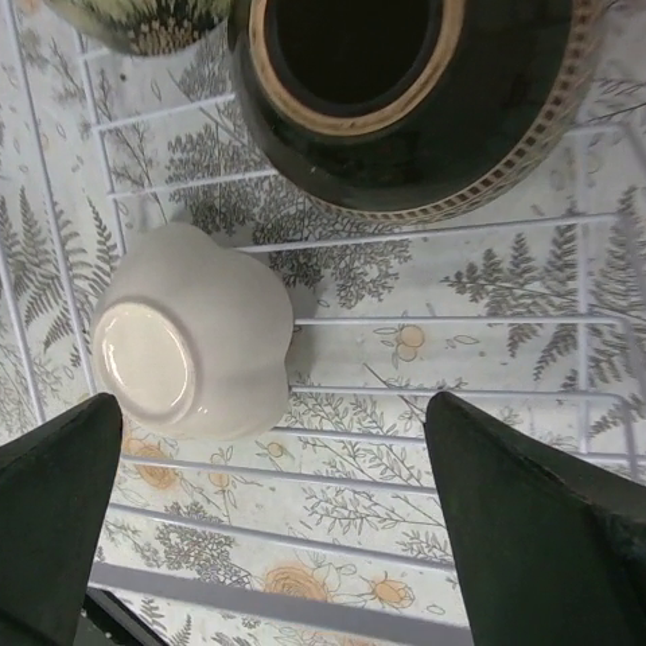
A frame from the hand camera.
Input: What's the horizontal offset of the dark bowl seen at (x=411, y=97) from the tool tip in this view? [centimetres]
Output: right 3.3 centimeters
Input: Robot, is the small glossy white ceramic bowl seen at (x=193, y=322) under 10 centimeters from your finger tips? (Y/N)
Output: Y
Input: How far should the hand move laterally to line up with the dish rack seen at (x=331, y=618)? [centimetres]
Output: right 3.0 centimeters
